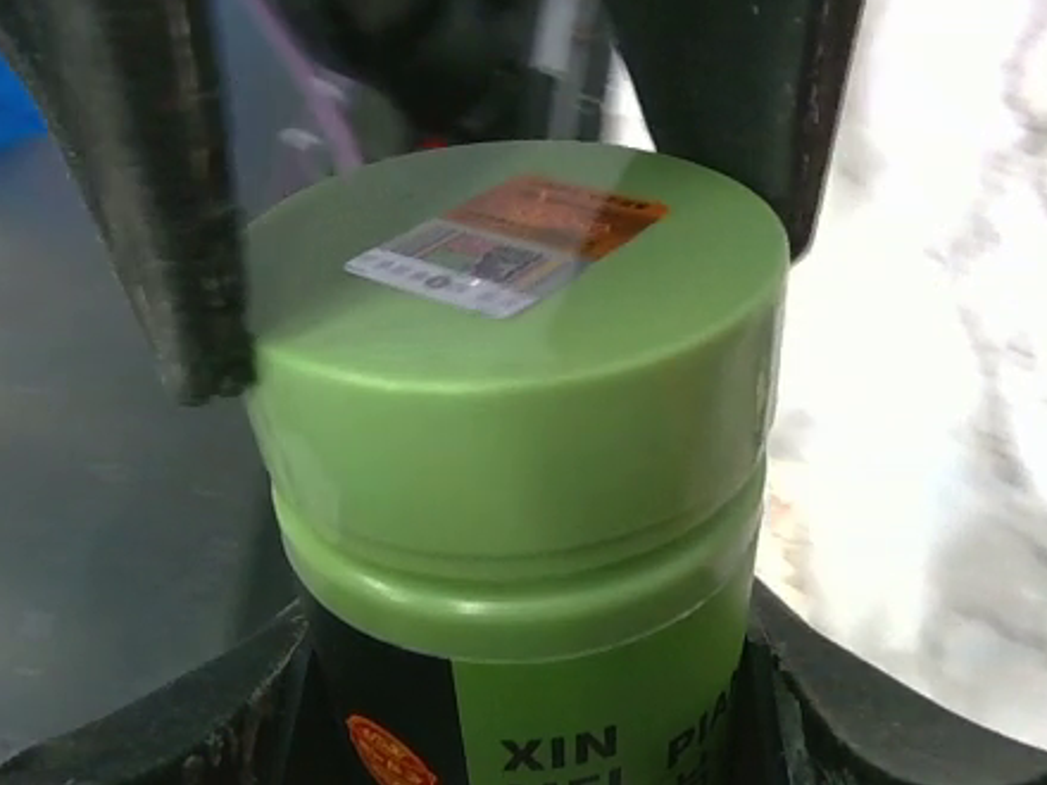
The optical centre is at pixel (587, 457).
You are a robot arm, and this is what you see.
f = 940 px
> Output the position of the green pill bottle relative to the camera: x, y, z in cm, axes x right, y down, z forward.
[-0.5, -0.3, 6.4]
